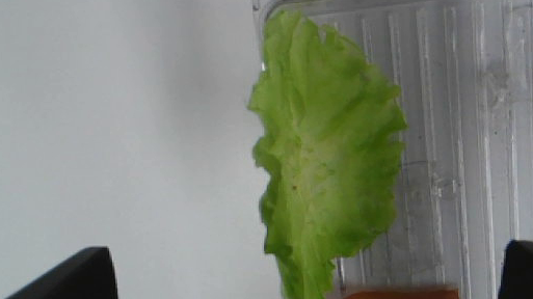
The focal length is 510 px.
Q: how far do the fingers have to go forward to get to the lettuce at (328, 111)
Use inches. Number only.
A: 3.5
